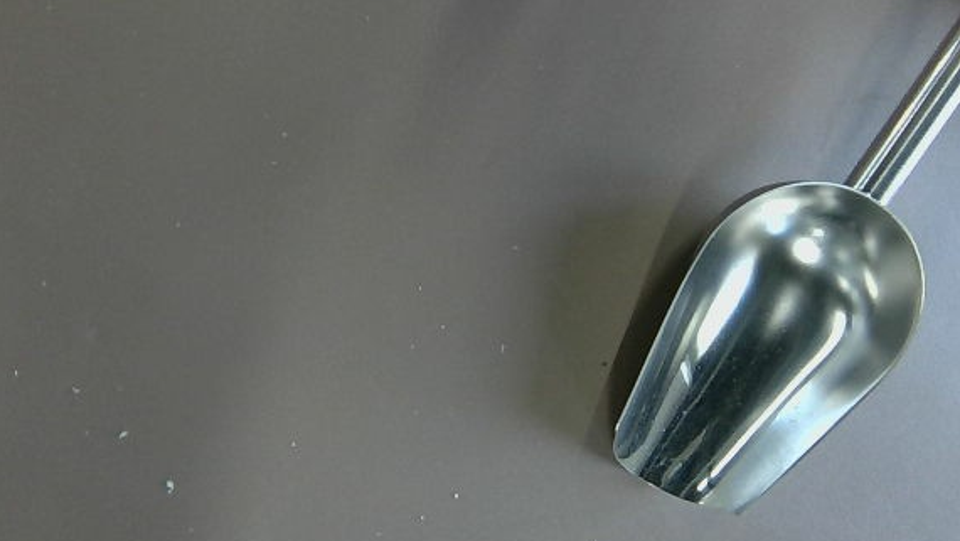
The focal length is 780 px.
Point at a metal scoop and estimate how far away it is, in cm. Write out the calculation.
Pixel: (797, 307)
Opposite edges: (745, 202), (921, 294)
Size in the image = √((921 − 745)² + (294 − 202)²) = 199 px
Actual size ≈ 8.1 cm
Depth = focal length × actual size ÷ size in the image = 780 × 8.1 ÷ 199 = 31.7 cm
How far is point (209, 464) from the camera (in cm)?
30.8
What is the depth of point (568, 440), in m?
0.336
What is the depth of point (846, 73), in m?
0.362
